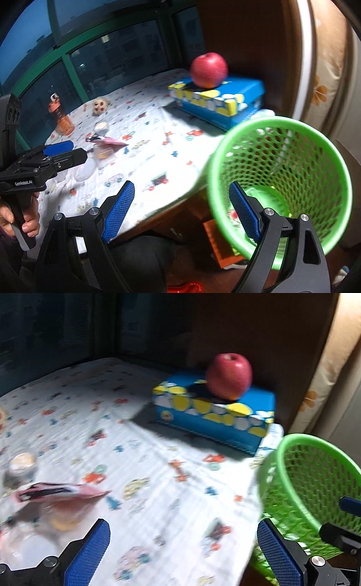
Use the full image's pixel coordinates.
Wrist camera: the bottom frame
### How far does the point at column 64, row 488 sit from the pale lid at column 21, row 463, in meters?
0.154m

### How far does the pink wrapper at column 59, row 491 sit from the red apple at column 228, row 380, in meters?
0.298m

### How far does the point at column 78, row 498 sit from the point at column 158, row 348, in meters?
0.645m

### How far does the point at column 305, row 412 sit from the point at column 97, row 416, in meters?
0.720m

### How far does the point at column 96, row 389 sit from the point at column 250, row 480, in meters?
0.483m

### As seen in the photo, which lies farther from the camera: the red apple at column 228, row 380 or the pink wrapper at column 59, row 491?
The red apple

